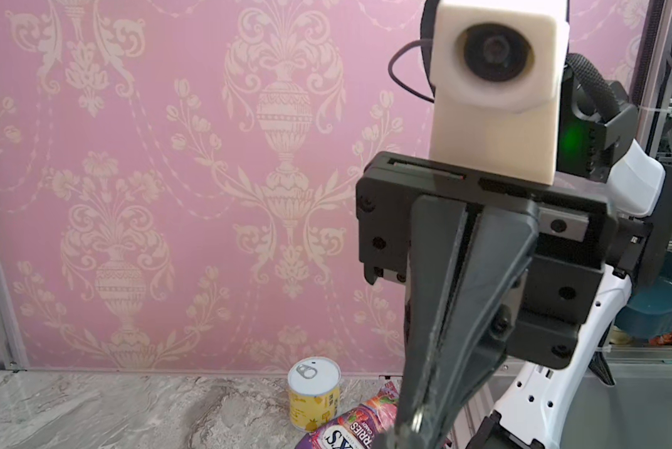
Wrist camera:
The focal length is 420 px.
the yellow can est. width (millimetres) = 67
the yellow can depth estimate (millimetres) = 600
